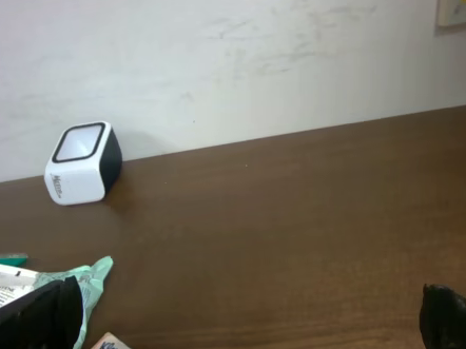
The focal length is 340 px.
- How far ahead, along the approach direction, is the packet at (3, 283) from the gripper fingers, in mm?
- 189 mm.
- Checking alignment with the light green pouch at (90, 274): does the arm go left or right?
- Left.
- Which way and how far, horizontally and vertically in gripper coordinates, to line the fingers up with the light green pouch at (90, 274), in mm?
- Left: 164 mm and down: 175 mm.
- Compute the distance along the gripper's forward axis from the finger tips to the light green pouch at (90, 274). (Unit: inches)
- 8.4 in.
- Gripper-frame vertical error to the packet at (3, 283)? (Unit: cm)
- Down: 16.4 cm.
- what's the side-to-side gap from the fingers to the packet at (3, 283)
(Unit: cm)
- Left: 23.8 cm.
